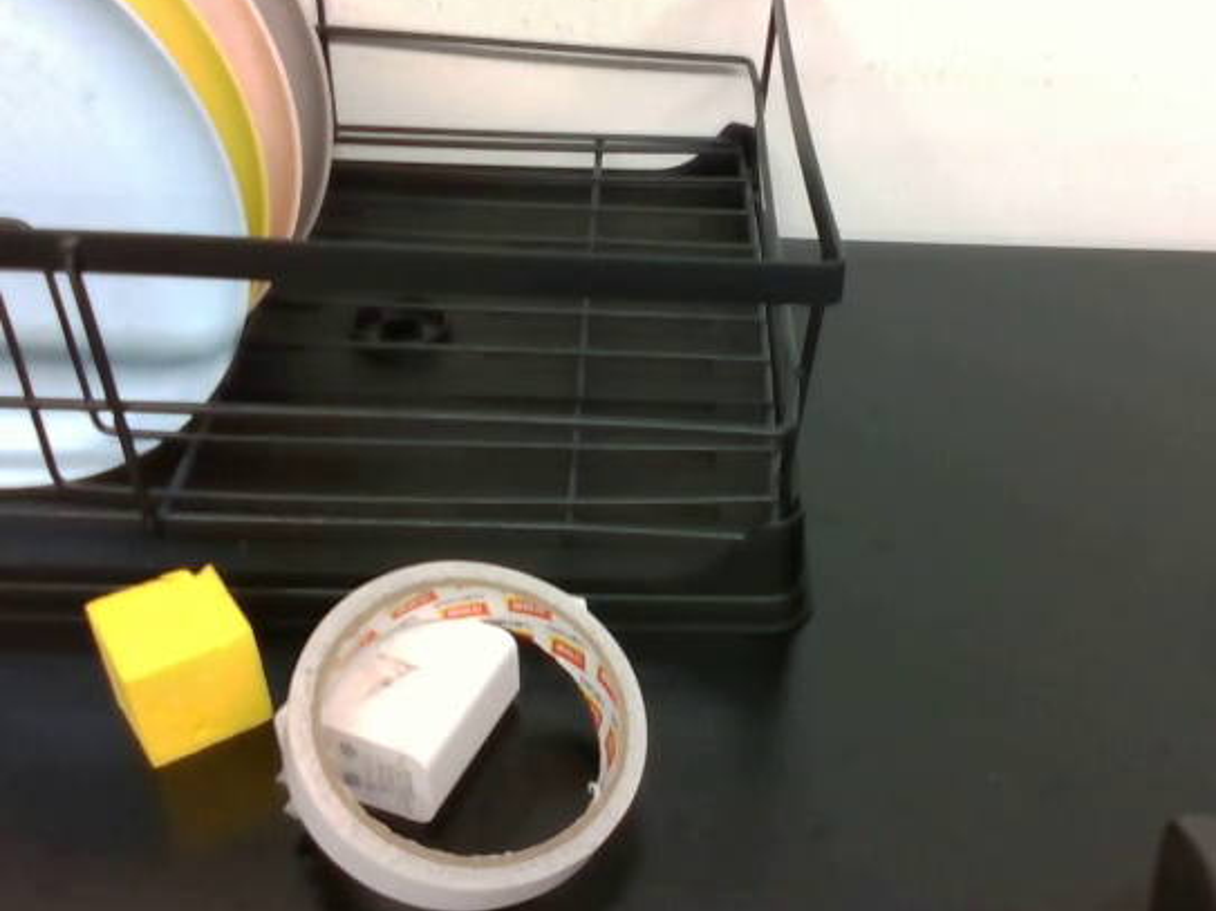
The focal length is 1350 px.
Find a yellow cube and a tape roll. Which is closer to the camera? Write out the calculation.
Yellow cube: at (175, 639), depth ≈ 37.6 cm
Tape roll: at (395, 867), depth ≈ 33.0 cm
Compare the depths: 33.0 < 37.6
Closer to the camera: tape roll
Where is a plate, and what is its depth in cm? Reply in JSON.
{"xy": [113, 146], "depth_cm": 43.4}
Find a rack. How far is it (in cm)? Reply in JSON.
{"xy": [529, 365], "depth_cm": 54.2}
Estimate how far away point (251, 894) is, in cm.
35.7
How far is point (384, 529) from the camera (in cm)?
46.2
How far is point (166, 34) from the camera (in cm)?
41.8
